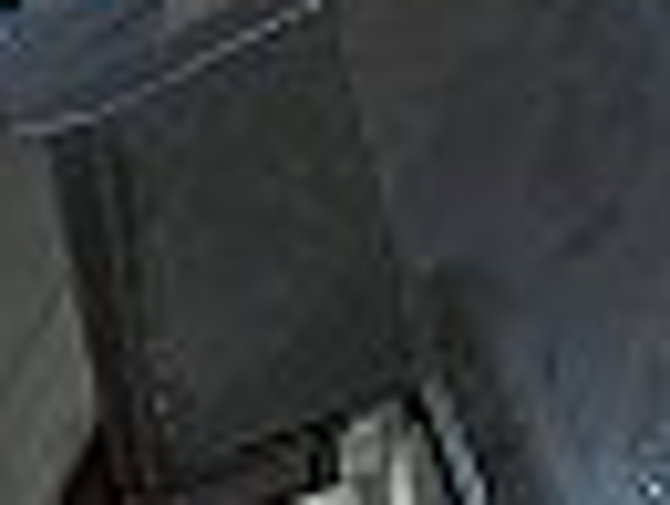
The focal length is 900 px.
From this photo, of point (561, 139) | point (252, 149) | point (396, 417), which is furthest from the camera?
point (252, 149)

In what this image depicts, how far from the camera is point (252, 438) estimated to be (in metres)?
0.481

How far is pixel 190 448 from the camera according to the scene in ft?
1.632

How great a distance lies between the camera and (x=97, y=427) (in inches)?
19.56

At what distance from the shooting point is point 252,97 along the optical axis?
553 millimetres

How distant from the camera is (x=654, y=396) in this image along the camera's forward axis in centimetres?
37.5

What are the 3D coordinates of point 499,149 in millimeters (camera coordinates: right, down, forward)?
(80, -49, 432)

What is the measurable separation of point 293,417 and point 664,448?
0.194 m

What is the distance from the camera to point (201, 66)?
580mm

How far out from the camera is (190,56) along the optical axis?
0.824 metres

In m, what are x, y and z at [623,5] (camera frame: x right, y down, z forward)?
(0.136, -0.116, 0.419)

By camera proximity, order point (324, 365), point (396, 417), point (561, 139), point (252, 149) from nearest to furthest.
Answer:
1. point (396, 417)
2. point (561, 139)
3. point (324, 365)
4. point (252, 149)

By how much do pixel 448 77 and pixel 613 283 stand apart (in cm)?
13.5

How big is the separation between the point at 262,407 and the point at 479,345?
0.133m

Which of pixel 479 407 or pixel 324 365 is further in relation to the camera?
pixel 324 365

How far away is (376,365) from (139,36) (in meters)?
0.497

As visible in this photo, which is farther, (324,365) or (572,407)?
(324,365)

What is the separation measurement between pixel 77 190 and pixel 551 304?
0.977ft

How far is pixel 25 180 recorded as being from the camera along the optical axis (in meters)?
0.559

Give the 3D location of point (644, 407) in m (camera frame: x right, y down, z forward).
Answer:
(0.135, 0.067, 0.376)

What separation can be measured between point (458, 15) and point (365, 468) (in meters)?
0.239

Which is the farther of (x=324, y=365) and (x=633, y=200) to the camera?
(x=324, y=365)

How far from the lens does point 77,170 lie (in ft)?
1.856
